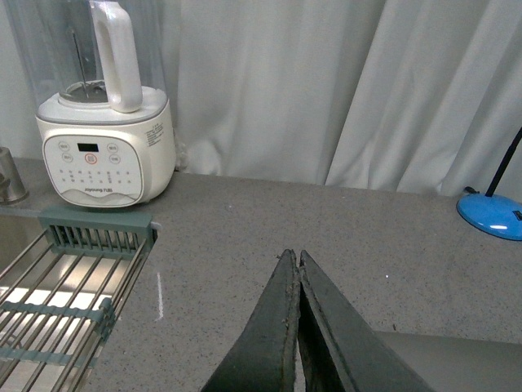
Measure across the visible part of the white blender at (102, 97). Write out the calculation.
Physical span ≈ 20.4 cm
Edge pixels: (38, 107), (165, 89)
Span in the image = √((165 - 38)² + (107 - 89)²) = 128 px
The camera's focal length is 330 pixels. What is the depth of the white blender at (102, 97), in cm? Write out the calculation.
Depth = focal length · physical span / span in the image = 330 · 20.4 / 128 = 52.6 cm
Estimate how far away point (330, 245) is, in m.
0.54
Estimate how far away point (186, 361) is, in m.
0.36
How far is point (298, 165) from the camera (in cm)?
68.4
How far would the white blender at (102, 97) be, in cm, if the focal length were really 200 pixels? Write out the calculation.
Depth = focal length · physical span / span in the image = 200 · 20.4 / 128 = 31.9 cm
